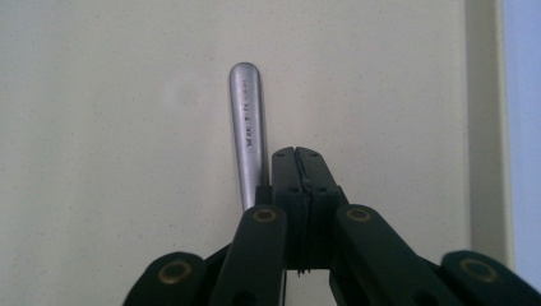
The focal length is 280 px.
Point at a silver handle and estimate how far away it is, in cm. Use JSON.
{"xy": [245, 79], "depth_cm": 12.5}
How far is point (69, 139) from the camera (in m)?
0.121
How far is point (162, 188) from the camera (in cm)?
11.9
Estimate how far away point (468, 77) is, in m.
0.125
